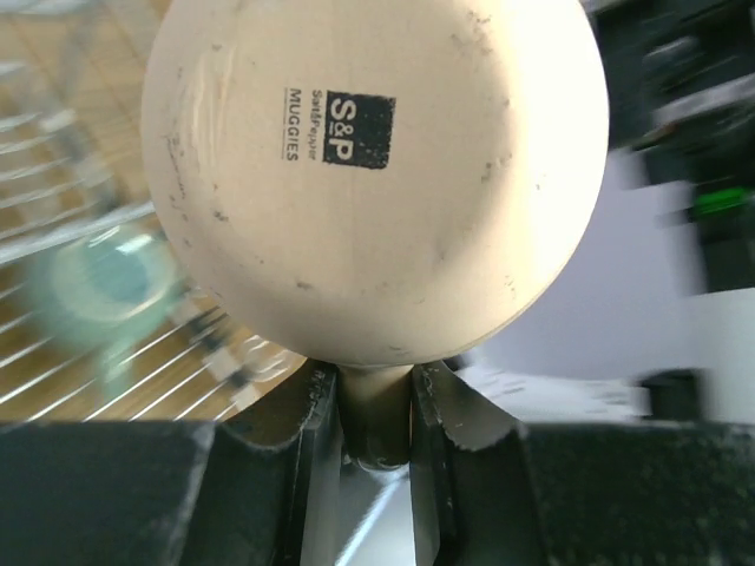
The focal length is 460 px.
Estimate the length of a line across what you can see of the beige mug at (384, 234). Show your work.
True size ≈ 8.0 cm
Edge pixels: (166, 234), (583, 234)
Size in pixels = 583 - 166 = 417 px
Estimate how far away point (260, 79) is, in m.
0.075
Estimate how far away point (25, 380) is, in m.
0.376
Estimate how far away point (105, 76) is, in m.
0.534
